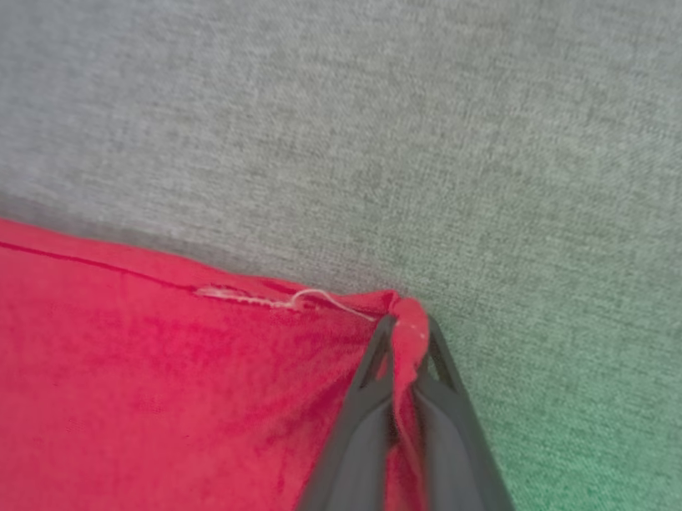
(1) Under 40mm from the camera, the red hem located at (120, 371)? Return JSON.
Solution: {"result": false}
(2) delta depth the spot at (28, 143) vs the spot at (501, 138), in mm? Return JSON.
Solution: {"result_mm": 26}
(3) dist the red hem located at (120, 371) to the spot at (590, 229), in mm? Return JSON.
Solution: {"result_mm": 112}
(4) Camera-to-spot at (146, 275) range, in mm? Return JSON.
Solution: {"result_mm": 101}
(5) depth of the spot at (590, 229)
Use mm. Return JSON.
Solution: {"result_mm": 86}
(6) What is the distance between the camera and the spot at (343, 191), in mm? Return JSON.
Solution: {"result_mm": 98}
